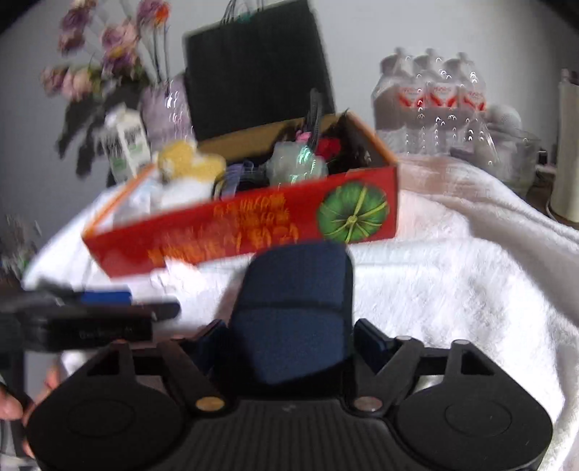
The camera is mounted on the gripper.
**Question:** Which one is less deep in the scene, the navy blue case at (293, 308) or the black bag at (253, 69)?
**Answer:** The navy blue case.

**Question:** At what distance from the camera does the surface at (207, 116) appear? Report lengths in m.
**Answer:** 0.422 meters.

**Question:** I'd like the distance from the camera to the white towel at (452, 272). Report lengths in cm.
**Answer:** 17.0 centimeters.

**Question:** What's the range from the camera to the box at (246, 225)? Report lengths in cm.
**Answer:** 21.1 centimeters.

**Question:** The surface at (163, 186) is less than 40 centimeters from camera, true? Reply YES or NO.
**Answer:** YES.

